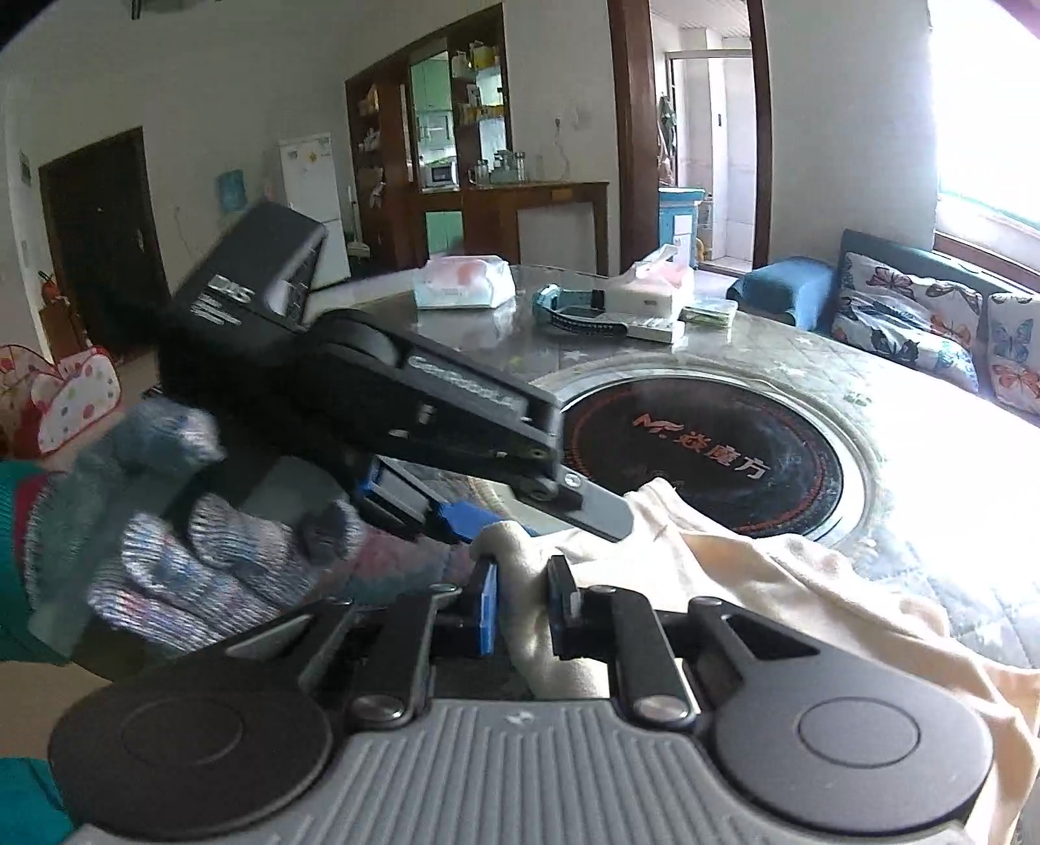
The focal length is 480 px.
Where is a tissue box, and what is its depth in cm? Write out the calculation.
Position in the image: (453, 280)
Edge pixels: (414, 283), (513, 281)
Span in pixels = √((513 - 414)² + (283 - 281)²) = 99 px
True span ≈ 13.9 cm
Depth = focal length × true span / span in pixels = 480 × 13.9 / 99 = 67.4 cm
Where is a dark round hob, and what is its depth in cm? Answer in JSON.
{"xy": [741, 455], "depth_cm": 32.7}
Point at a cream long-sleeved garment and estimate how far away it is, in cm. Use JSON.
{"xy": [676, 556], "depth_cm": 21.5}
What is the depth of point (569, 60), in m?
2.037
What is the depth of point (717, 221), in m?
3.778
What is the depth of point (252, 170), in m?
3.239
